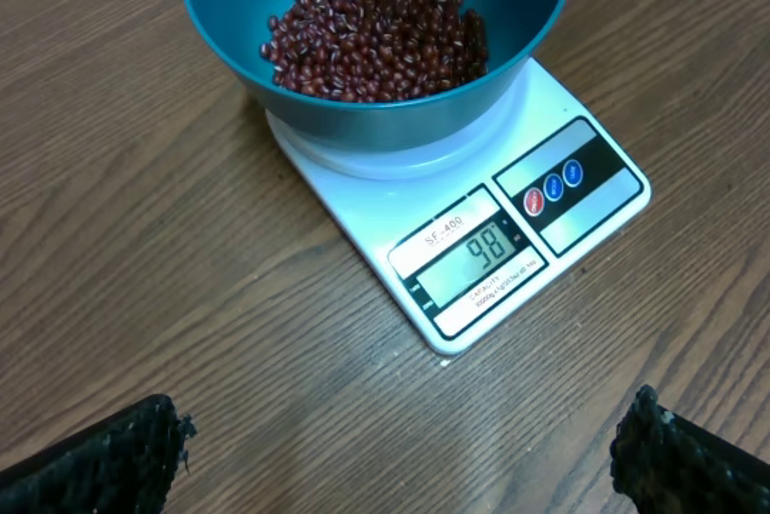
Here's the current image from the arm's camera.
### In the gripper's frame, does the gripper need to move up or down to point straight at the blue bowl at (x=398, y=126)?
up

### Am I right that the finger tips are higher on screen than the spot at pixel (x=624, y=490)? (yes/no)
yes

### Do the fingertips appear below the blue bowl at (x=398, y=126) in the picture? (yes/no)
yes

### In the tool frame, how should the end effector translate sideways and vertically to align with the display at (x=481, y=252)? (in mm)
right by 38mm, then down by 30mm

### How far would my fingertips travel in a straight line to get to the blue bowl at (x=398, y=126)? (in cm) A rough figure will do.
13cm

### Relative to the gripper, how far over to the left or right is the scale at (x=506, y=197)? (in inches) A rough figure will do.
right by 2in

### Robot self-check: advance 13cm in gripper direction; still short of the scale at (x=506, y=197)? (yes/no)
yes

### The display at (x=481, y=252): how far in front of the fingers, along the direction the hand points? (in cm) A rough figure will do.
15cm

